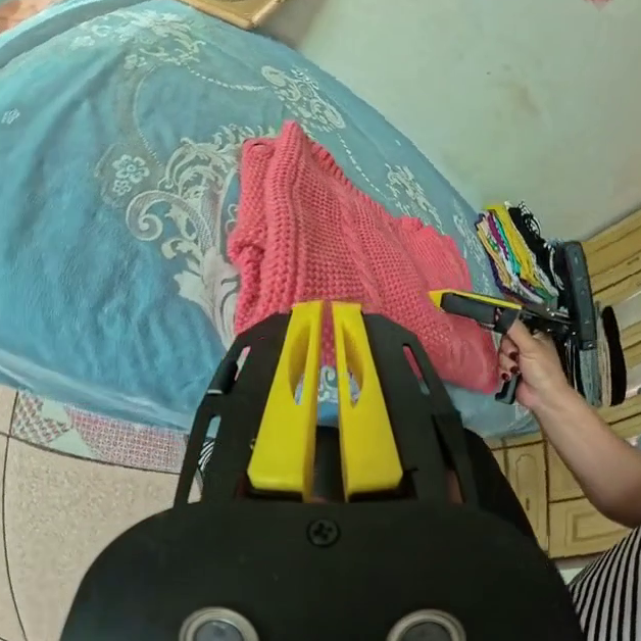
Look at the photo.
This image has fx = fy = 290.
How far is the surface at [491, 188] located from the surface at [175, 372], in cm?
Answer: 154 cm.
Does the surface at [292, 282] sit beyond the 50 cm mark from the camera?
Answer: No.
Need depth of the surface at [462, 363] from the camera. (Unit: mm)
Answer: 407 mm.
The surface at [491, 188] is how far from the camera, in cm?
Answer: 119 cm.
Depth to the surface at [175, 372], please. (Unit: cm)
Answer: 23 cm.
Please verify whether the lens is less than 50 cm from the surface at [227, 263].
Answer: Yes.
